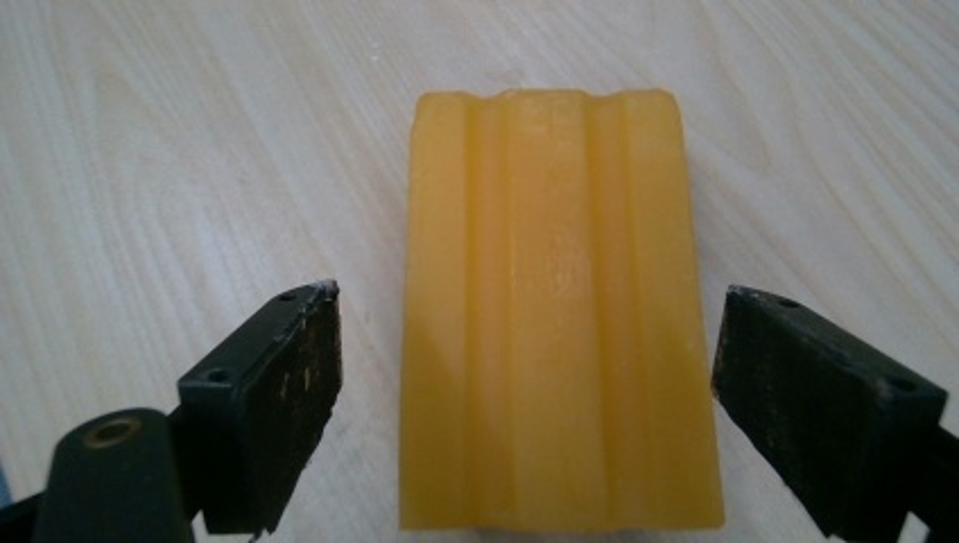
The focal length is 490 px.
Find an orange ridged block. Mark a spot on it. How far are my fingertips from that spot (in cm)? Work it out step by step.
Where the fingertips would meet: pixel (517, 299), depth ≈ 11.2 cm
Orange ridged block: pixel (559, 315), depth ≈ 11.8 cm
Ahead = object depth - fingertip depth = 11.8 - 11.2 = 0.6 cm
Right of the fingertips ≈ 1.1 cm
Down from the fingertips ≈ 0.4 cm
Straight-line distance = √(ahead² + right² + down²) = √(0.6² + 1.1² + 0.4²) = 1.3 cm
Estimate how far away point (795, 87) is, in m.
0.16
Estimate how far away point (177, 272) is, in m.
0.15
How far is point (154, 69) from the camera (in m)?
0.17
